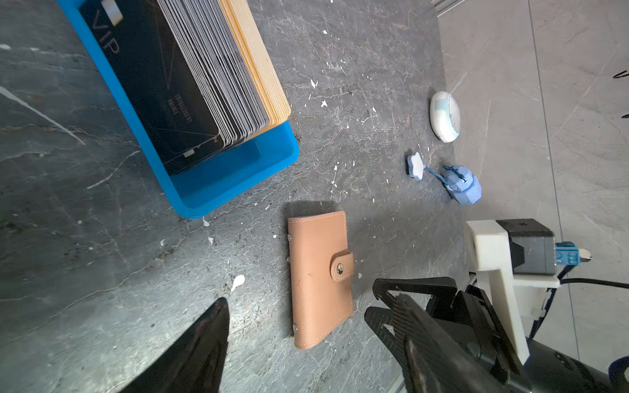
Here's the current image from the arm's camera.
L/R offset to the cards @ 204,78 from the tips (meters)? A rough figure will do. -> 0.06 m to the left, roughly.
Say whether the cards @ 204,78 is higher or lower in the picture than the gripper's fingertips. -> The cards @ 204,78 is higher in the picture.
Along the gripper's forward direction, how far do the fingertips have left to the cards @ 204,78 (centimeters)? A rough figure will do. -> 8 cm from the fingertips.
